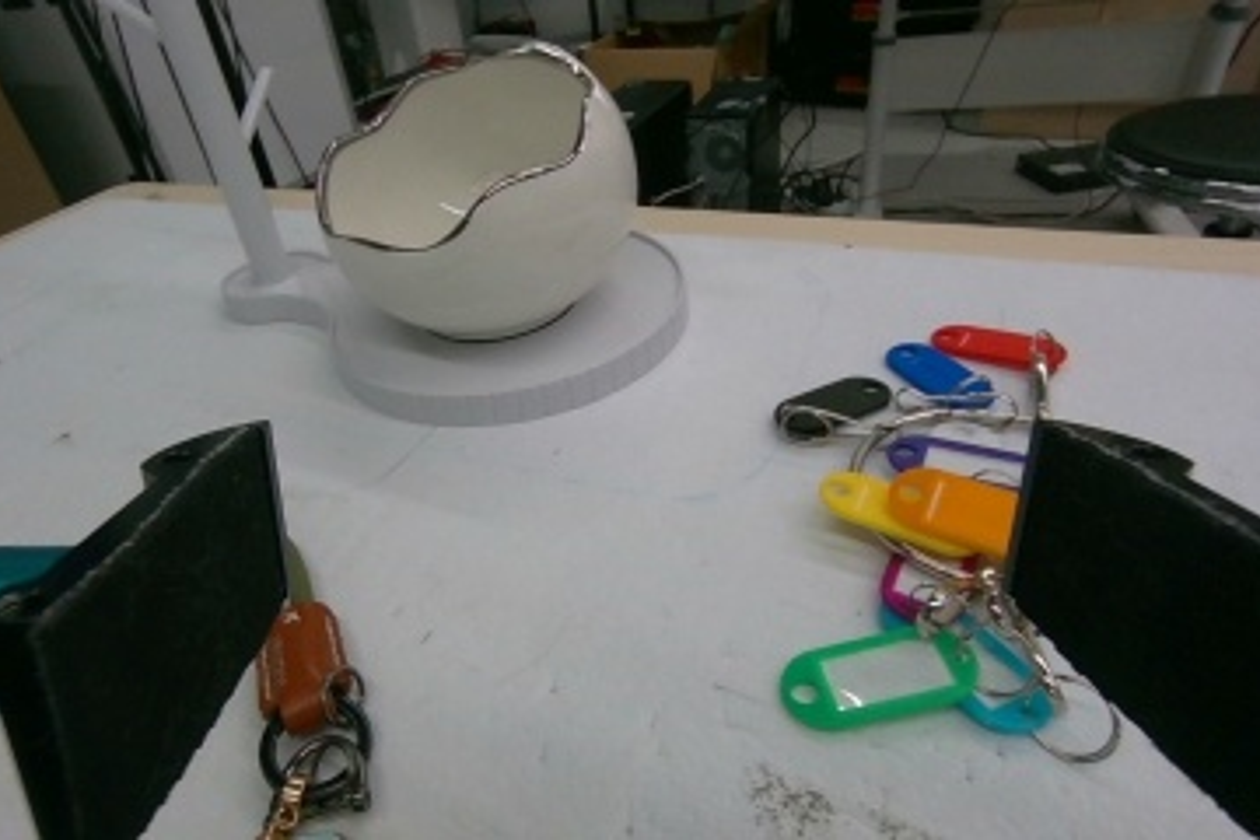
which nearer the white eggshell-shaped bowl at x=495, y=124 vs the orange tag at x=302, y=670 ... the orange tag
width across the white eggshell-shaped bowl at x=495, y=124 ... 125 millimetres
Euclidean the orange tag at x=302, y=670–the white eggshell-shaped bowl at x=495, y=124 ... 252 millimetres
